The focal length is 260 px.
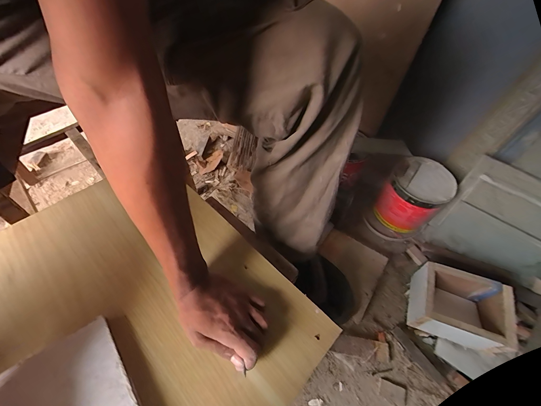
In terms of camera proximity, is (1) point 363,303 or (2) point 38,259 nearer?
(2) point 38,259

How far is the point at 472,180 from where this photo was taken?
0.663 metres

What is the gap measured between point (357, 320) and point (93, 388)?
512 millimetres

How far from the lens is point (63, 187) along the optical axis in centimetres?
80.1

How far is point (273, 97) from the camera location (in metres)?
0.274

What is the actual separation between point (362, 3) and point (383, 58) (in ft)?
0.969

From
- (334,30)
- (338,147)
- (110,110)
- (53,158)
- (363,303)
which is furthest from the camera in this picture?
(53,158)

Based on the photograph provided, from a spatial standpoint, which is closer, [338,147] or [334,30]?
[334,30]

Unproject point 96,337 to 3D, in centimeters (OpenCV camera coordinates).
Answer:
(-21.5, 16.7, 32.1)

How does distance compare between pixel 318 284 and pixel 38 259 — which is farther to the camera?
pixel 318 284

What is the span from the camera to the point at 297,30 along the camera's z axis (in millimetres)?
243

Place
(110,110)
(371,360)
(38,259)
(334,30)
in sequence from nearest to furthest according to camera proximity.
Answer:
(110,110) → (334,30) → (38,259) → (371,360)

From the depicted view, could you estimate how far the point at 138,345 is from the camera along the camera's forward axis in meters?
0.336

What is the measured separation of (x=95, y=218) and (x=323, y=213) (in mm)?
383

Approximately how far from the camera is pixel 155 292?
0.376 m

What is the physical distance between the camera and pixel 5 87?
0.301 m

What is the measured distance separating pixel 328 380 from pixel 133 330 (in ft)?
1.322

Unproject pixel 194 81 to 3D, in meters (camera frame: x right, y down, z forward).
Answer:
(-0.089, -0.143, 0.306)

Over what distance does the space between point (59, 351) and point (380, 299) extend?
0.618m

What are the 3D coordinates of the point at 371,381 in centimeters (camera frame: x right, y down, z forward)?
(20.8, 36.9, 53.5)

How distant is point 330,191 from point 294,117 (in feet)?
0.475

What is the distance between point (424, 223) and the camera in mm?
767

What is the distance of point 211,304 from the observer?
1.077 feet
